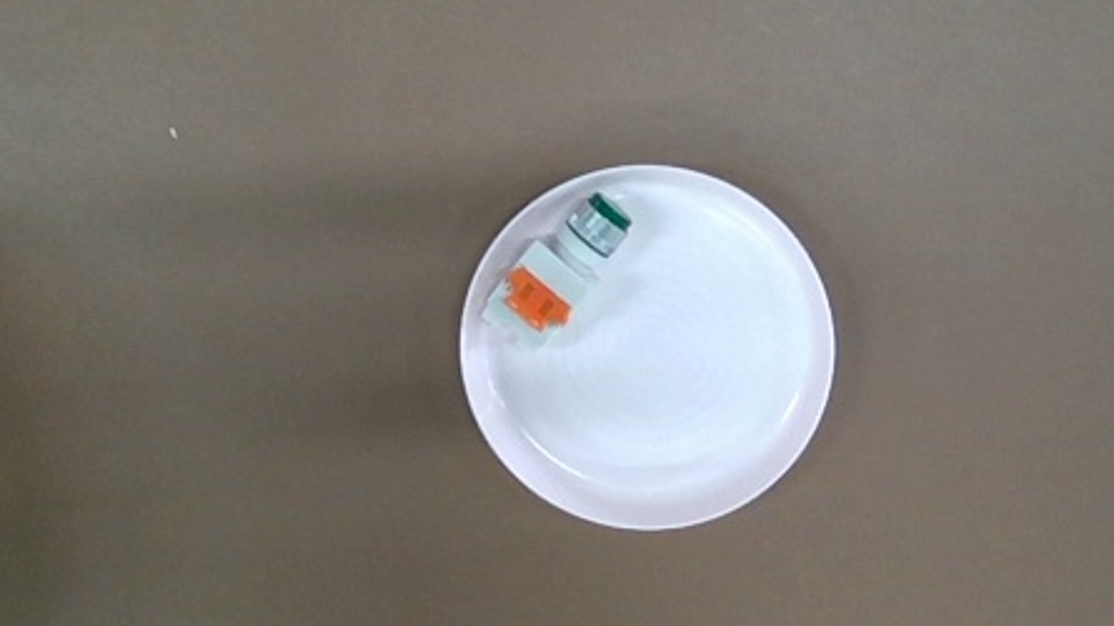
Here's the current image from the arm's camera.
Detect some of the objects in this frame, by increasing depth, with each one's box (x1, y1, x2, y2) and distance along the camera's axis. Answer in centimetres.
small plastic bottle: [483, 193, 631, 346], 45.8 cm
white plate: [461, 165, 834, 528], 49.5 cm

